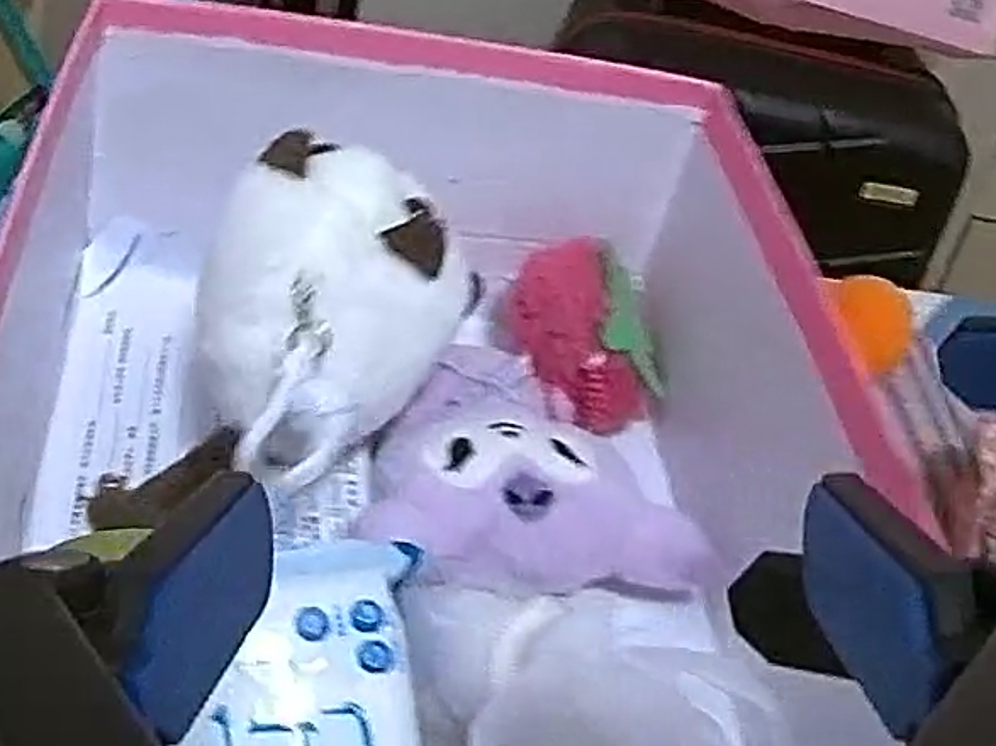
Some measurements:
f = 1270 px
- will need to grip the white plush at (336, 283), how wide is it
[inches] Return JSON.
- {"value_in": 2.6}
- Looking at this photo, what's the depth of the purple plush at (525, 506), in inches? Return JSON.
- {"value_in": 13.0}
